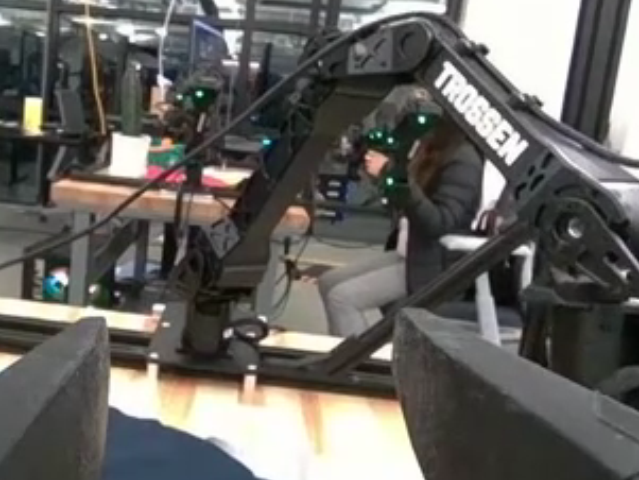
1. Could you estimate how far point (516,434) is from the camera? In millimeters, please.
78 millimeters
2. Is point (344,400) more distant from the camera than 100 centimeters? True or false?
False
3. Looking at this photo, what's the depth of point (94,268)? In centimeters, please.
234.5 centimeters
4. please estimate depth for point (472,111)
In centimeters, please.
52.8 centimeters
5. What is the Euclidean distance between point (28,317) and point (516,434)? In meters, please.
0.868 meters
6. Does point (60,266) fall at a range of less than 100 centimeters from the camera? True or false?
False
